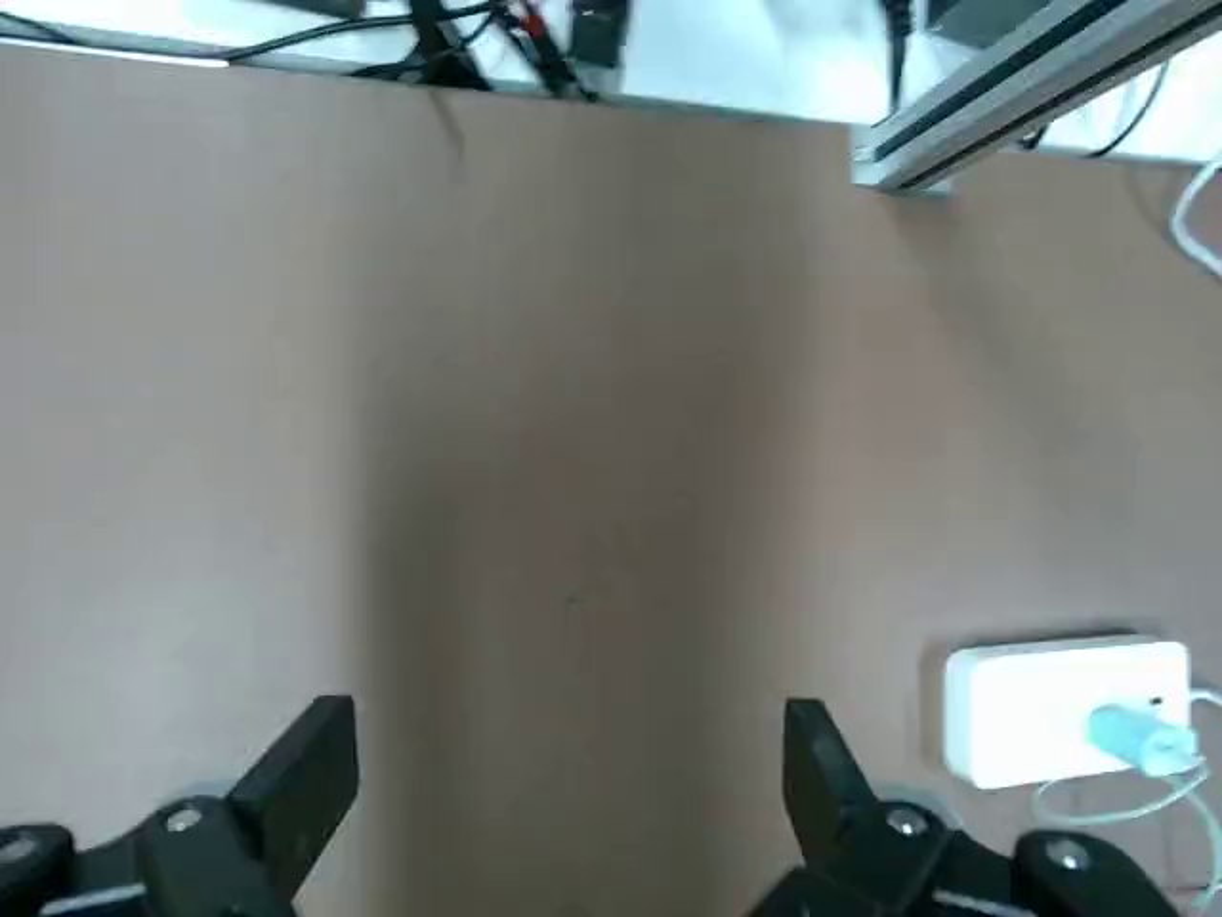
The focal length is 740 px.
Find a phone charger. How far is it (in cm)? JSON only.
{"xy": [1138, 734], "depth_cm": 48.1}
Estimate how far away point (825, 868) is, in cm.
8.6
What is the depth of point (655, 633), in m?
0.46
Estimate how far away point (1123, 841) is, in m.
0.56
